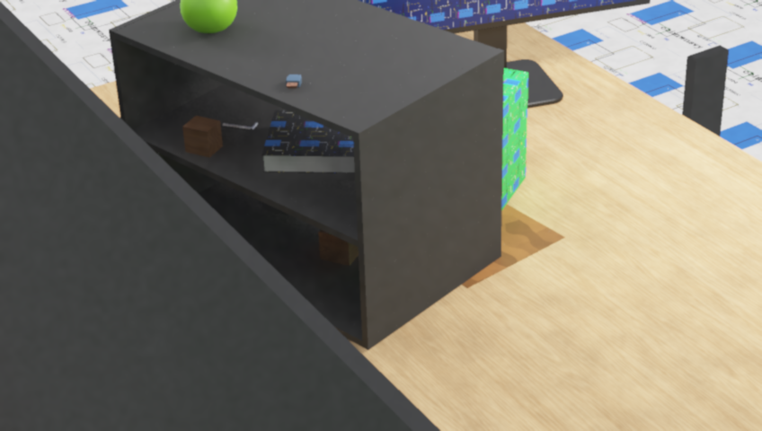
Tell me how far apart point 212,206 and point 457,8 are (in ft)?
1.88

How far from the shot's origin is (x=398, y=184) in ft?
6.71

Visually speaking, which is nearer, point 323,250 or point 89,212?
point 89,212

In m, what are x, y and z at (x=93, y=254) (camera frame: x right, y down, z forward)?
(-0.379, 0.051, 2.011)

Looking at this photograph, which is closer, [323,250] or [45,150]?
[45,150]

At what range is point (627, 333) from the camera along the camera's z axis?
2.14 m

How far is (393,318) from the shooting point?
214.5 cm

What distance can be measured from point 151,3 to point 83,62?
1.532ft

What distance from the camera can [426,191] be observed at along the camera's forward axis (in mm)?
2100

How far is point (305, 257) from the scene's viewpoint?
2307 millimetres

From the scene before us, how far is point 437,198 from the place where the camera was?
2126 millimetres

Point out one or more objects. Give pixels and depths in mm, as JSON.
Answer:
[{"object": "plug", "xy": [293, 81], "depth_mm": 2048}]

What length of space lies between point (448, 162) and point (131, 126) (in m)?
0.51

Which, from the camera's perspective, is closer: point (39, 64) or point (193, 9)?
point (39, 64)

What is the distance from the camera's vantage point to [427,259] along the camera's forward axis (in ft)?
7.09

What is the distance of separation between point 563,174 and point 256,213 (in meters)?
0.51

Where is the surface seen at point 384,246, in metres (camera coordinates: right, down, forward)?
(0.004, 0.042, 2.068)

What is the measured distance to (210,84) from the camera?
2.41 metres
